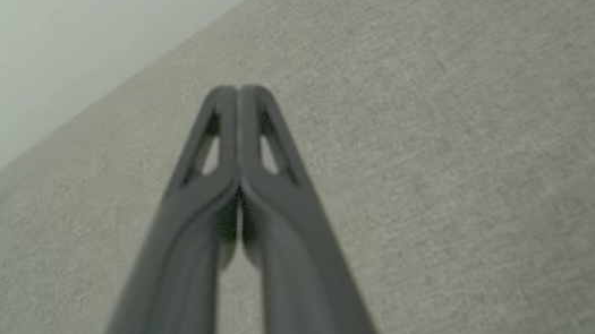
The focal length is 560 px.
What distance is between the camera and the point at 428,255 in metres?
0.216

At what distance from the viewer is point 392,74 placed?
0.912ft

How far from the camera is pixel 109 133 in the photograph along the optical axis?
0.439 meters

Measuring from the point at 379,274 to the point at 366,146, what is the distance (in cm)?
6.2

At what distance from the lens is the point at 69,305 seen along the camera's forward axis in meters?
0.318

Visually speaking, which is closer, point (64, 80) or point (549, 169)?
point (549, 169)

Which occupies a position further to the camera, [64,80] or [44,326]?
[64,80]

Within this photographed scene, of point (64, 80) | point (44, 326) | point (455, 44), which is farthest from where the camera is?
point (64, 80)

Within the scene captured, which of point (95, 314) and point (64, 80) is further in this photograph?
point (64, 80)

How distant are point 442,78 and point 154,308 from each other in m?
0.217

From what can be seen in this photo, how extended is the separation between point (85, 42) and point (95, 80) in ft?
0.198

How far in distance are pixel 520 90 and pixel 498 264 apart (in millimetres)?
74

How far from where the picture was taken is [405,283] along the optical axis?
8.45 inches

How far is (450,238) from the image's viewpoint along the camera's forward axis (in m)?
0.214

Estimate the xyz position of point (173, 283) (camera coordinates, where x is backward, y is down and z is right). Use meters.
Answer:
(-0.068, 0.014, -0.015)

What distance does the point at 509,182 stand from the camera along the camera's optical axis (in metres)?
0.214

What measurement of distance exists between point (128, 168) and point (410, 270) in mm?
227

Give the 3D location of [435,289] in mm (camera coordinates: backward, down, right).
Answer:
(-208, 41, 47)

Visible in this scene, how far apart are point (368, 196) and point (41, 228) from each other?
267mm

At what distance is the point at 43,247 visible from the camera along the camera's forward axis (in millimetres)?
377

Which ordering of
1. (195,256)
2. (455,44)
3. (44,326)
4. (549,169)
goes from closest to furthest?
1. (195,256)
2. (549,169)
3. (455,44)
4. (44,326)

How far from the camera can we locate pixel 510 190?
212 millimetres

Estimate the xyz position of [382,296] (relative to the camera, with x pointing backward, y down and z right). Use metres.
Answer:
(-0.216, 0.046, 0.030)
